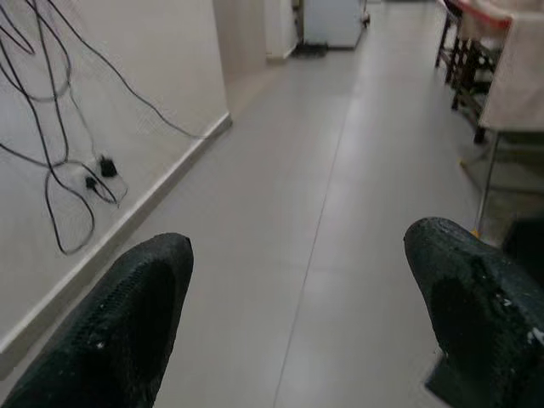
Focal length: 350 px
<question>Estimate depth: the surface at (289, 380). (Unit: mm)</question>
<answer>Estimated at 797 millimeters.</answer>
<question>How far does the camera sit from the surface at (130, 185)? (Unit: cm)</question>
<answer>Maybe 115.3 centimeters.</answer>
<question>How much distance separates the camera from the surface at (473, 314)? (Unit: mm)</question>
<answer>70 millimeters, roughly.</answer>
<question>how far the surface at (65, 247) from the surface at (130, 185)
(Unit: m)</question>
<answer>approx 0.294 meters</answer>
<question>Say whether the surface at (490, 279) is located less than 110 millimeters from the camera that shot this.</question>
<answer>yes</answer>
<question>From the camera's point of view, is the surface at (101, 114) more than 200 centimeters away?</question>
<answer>no</answer>
